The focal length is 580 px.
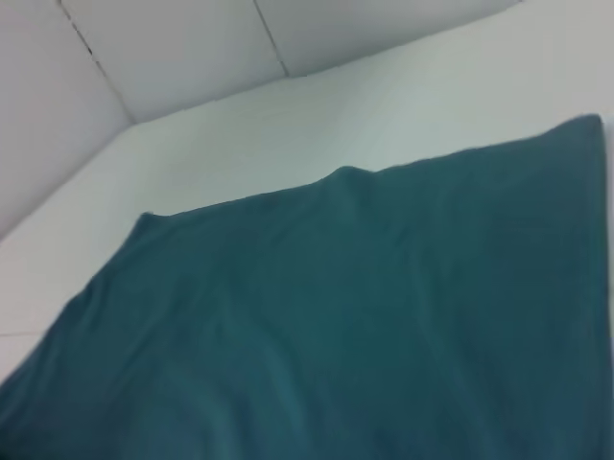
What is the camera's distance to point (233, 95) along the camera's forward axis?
3.528 ft

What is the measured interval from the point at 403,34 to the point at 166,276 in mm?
541

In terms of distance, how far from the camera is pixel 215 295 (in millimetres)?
532

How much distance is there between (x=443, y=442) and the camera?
1.003 feet

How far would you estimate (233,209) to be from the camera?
66.8 cm

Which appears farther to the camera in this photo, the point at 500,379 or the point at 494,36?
the point at 494,36

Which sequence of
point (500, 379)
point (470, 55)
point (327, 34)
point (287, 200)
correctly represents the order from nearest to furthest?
point (500, 379)
point (287, 200)
point (470, 55)
point (327, 34)

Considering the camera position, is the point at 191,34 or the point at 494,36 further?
the point at 191,34

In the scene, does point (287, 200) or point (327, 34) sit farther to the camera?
point (327, 34)

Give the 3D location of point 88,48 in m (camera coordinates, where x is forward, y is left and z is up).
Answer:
(1.123, 0.428, 0.353)

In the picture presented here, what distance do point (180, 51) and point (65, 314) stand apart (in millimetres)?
598

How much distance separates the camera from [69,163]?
42.87 inches

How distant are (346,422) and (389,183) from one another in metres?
0.273

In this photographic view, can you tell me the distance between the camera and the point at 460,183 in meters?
0.509

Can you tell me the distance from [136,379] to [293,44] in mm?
667

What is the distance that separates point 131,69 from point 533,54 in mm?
760

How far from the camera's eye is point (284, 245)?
552mm

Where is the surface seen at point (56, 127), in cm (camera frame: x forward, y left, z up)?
(106.7, 46.7, 19.1)

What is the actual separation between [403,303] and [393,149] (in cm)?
25.0

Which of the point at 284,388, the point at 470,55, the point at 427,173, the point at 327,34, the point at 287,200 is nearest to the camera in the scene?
the point at 284,388

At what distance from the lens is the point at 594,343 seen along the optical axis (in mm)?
321

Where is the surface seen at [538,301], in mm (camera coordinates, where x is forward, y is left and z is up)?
(362, -140, -43)

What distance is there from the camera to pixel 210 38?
1.020 metres
